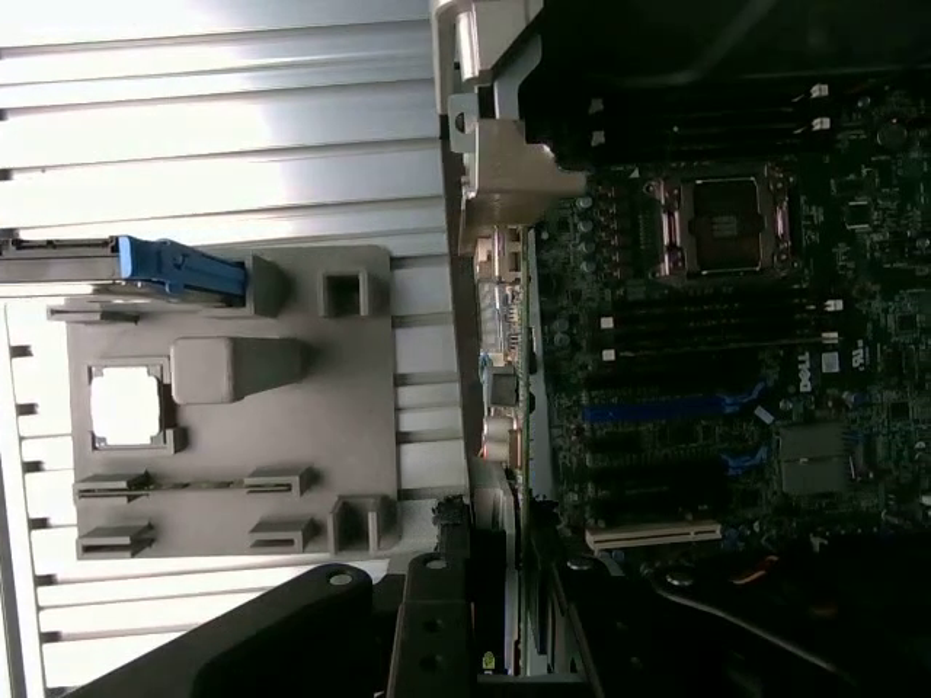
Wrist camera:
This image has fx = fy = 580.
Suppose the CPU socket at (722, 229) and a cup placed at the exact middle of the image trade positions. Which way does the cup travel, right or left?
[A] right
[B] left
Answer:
A
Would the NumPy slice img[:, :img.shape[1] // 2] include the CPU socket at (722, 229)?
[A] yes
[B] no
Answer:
B
